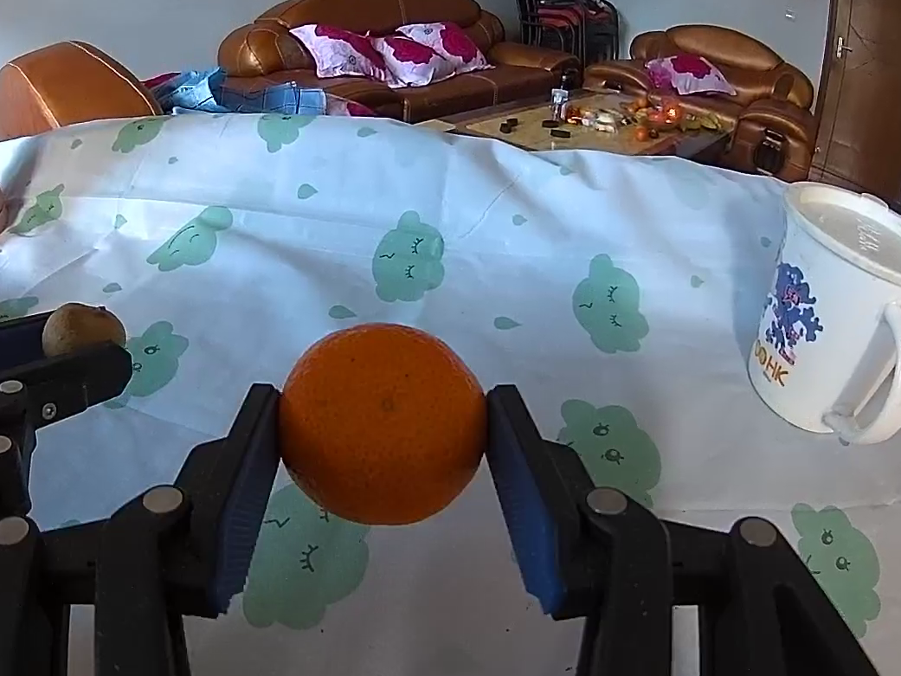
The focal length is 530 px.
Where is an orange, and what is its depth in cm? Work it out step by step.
Pixel: (381, 412)
Opposite edges: (279, 424), (485, 424)
Size in the image = 485 − 279 = 206 px
Real size ≈ 4.3 cm
Distance = focal length × real size / size in the image = 530 × 4.3 / 206 = 11.1 cm
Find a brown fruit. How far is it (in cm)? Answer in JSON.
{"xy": [73, 326], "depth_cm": 14.9}
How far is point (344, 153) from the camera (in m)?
0.354
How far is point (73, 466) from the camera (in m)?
0.181
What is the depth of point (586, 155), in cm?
33.0
